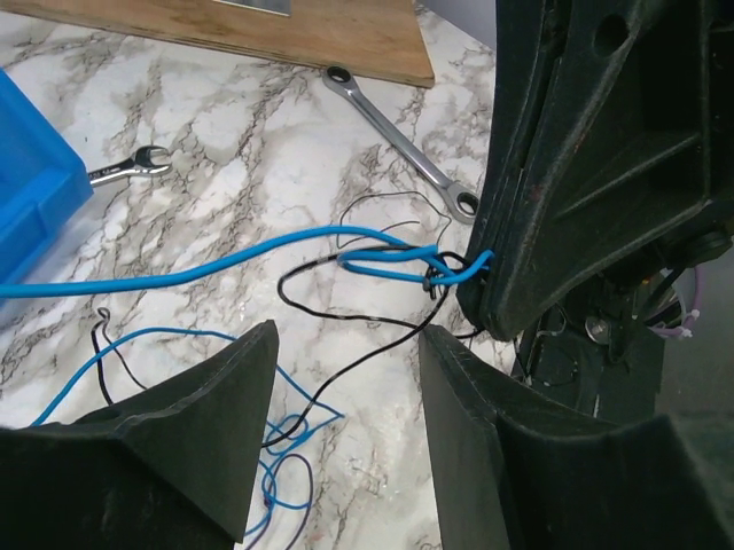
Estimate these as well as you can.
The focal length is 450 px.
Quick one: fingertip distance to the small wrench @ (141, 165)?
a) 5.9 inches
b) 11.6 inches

b

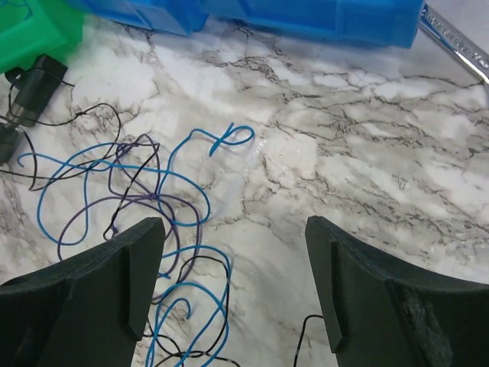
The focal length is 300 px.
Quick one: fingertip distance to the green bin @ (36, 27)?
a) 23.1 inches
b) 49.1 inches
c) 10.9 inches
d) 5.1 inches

c

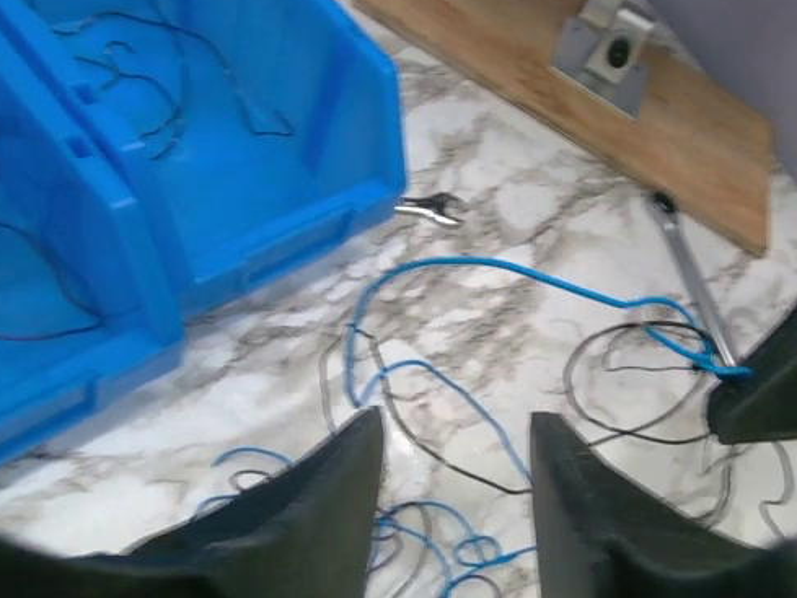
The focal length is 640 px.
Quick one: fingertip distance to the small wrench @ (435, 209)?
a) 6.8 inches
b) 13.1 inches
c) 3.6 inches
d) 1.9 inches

b

